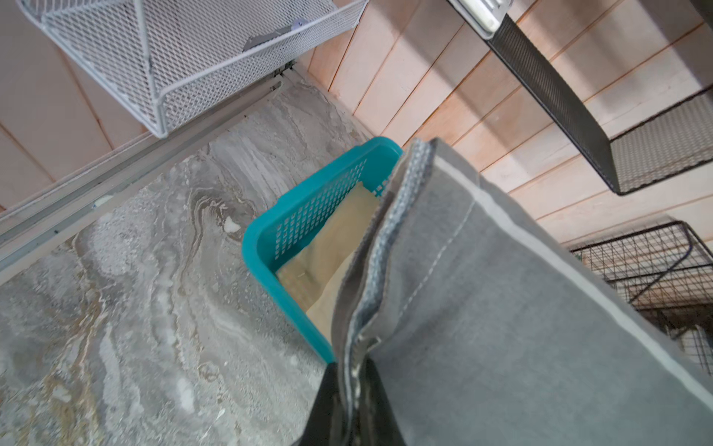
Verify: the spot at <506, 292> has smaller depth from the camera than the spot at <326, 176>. yes
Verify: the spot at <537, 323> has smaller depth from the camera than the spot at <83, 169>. yes
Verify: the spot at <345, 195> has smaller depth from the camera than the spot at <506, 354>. no
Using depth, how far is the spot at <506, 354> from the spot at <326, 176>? 238 mm
